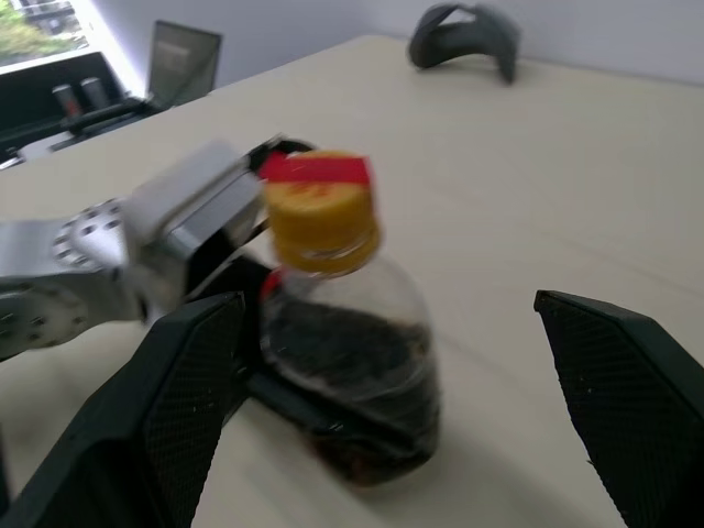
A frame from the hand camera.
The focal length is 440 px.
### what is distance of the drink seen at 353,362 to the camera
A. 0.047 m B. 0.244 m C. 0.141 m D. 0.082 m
C. 0.141 m

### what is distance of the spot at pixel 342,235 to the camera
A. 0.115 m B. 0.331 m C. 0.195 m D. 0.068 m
A. 0.115 m

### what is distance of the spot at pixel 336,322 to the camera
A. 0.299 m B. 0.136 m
B. 0.136 m

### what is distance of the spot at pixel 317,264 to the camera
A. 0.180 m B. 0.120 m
B. 0.120 m

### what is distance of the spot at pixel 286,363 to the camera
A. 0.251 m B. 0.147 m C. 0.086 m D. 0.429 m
B. 0.147 m

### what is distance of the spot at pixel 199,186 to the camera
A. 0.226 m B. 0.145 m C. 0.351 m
B. 0.145 m

